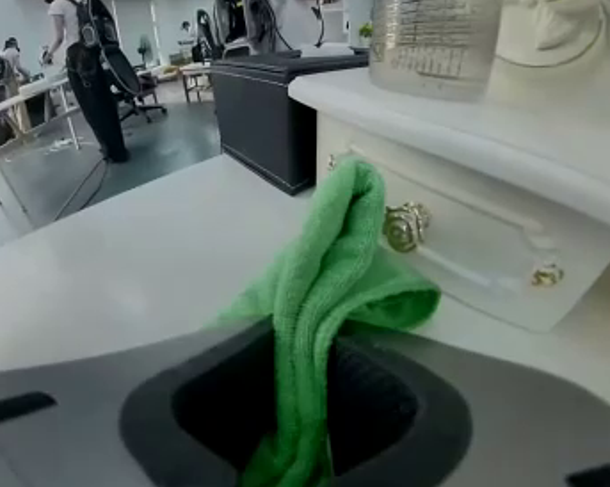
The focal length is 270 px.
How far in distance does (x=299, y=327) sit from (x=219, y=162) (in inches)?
8.31

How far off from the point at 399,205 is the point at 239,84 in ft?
0.515

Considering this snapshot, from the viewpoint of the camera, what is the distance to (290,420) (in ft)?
0.326

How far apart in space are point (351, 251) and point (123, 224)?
181 millimetres

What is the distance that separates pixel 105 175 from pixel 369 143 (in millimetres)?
2350

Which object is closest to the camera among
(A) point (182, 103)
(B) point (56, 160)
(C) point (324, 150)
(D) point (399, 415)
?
(D) point (399, 415)

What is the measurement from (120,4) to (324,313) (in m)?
5.460

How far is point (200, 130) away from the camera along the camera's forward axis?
2.375 m

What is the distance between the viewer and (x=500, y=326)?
0.123m

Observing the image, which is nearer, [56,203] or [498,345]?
[498,345]

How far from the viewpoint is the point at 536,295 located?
0.102 m

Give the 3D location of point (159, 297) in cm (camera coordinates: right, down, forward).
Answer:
(-8.2, 3.3, 14.3)

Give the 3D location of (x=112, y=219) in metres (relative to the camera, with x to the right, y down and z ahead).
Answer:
(-0.157, -0.014, 0.192)

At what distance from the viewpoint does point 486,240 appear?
0.104 metres

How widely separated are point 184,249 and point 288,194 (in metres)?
0.089

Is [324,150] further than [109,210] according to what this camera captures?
No

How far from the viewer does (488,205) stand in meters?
0.096

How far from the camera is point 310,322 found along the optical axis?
0.096 metres

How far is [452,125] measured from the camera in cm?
8.7

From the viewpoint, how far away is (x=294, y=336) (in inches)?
3.83

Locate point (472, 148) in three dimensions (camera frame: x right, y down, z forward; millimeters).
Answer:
(59, -31, 80)

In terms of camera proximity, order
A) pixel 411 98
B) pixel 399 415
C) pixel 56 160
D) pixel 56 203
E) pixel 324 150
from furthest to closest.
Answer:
1. pixel 56 160
2. pixel 56 203
3. pixel 324 150
4. pixel 411 98
5. pixel 399 415

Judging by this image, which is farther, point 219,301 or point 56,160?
point 56,160
